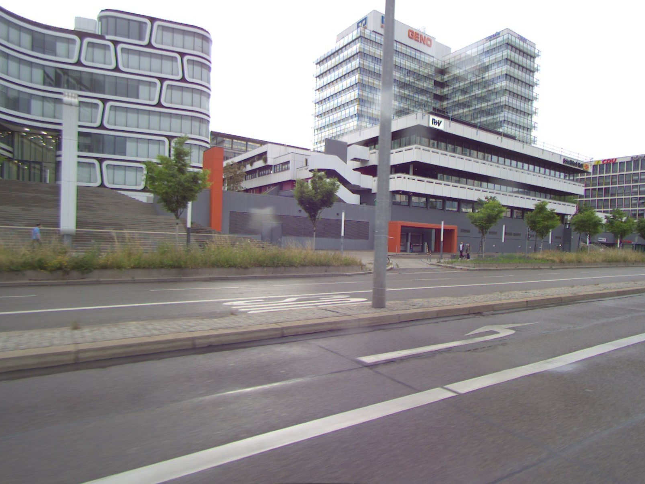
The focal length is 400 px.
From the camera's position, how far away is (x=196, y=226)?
33.5 metres

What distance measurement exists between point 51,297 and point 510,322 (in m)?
10.7

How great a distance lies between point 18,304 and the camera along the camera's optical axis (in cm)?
888

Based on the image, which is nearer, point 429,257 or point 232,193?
point 429,257

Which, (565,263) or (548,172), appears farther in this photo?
(548,172)

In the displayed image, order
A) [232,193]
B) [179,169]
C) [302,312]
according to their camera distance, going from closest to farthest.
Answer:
[302,312] → [179,169] → [232,193]

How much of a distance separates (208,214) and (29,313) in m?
32.1

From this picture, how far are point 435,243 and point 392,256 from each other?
22.3m

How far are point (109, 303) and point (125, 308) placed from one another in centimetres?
98

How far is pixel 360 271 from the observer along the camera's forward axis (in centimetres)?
2184

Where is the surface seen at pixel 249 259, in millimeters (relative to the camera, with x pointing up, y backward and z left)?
(-805, -19407, 3562)

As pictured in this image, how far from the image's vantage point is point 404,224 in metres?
54.7

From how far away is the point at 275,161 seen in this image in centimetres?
7779

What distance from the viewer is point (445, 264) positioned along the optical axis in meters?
29.1

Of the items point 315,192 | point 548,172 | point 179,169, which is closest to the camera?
point 179,169

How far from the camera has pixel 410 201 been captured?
182 feet

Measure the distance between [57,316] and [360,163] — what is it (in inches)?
2074

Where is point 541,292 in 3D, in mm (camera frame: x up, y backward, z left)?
(-1389, -11469, -6312)

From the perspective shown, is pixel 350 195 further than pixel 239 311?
Yes

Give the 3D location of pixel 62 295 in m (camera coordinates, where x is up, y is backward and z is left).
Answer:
(-1.33, -10.18, 6.69)

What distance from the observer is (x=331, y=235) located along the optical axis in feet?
157

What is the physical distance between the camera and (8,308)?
8244mm

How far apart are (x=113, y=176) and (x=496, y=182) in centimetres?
6171
